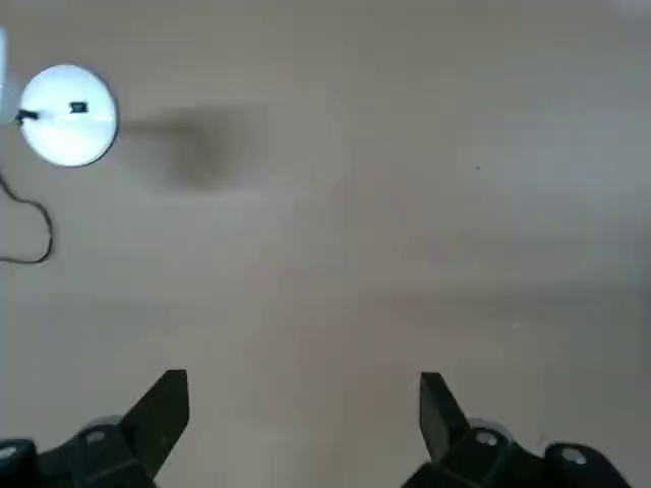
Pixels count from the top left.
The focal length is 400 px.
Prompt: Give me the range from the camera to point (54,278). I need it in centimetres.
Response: 59.7

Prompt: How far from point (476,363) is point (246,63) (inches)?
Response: 20.7

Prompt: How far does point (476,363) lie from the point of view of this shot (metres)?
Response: 0.554

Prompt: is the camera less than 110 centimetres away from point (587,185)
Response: yes

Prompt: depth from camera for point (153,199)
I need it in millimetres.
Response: 570

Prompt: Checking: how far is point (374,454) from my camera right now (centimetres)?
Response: 58.2

